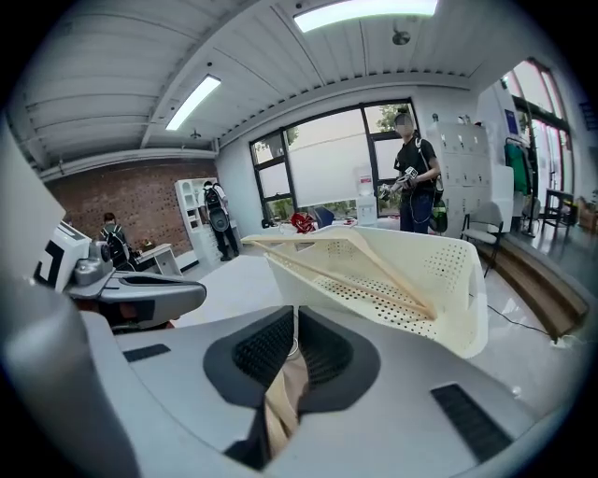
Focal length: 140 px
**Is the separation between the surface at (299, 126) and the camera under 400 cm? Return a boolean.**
true

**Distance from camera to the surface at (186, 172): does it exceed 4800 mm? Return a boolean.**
false

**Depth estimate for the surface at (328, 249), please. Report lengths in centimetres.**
That's 41.5 cm.

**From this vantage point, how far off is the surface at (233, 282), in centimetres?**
I'd say 47.7 cm.

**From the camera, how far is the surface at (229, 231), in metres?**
Maybe 3.060 m.

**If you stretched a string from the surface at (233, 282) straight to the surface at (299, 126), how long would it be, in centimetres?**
~322.8 cm

